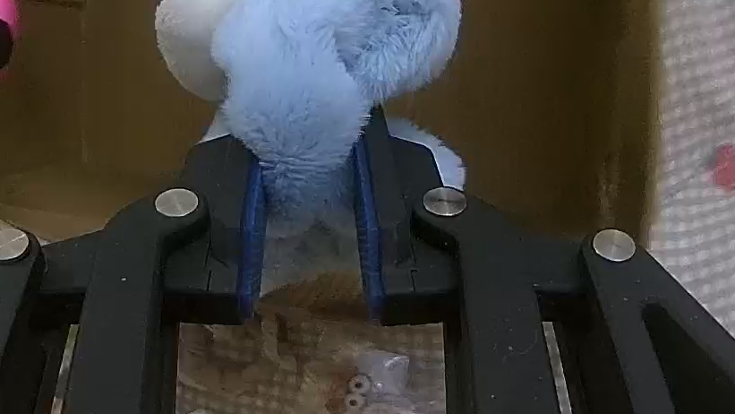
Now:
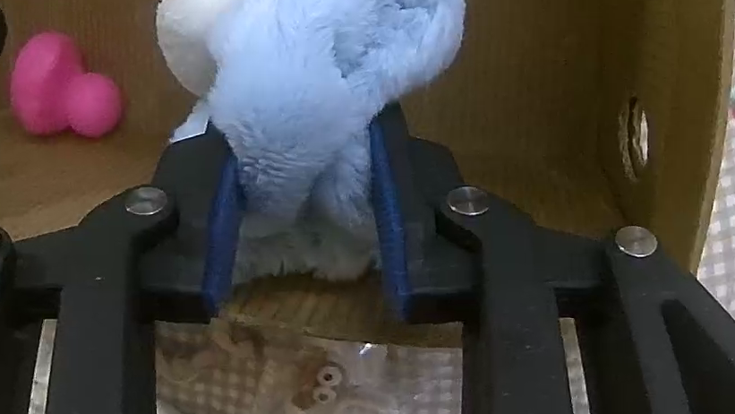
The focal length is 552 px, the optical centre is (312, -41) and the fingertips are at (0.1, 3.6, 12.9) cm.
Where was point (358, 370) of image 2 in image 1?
[384, 379]
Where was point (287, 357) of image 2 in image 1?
[325, 369]
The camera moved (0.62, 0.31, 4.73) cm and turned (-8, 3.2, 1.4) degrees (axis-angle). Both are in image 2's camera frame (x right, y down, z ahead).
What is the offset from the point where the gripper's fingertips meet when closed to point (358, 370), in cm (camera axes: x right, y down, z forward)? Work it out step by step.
Match in image 1: (384, 379)
Lens distortion: too large to triangulate
Estimated depth ≈ 15.0 cm
Right of the camera ≈ 1.6 cm
Down from the camera ≈ 14.1 cm
From the fingertips = (right, down, depth) − fingertips = (1.6, 14.1, 15.0) − (0.1, 3.6, 12.9) = (1.5, 10.5, 2.1) cm
Would closing now pinch that exact spot? no
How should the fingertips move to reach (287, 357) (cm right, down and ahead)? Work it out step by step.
Match in image 1: (325, 369)
Lens distortion: too large to triangulate
Estimated depth ≈ 15.7 cm
Right of the camera ≈ -0.9 cm
Down from the camera ≈ 14.0 cm
From the fingertips = (right, down, depth) − fingertips = (-0.9, 14.0, 15.7) − (0.1, 3.6, 12.9) = (-1.0, 10.4, 2.8) cm
Would closing now pinch that exact spot? no
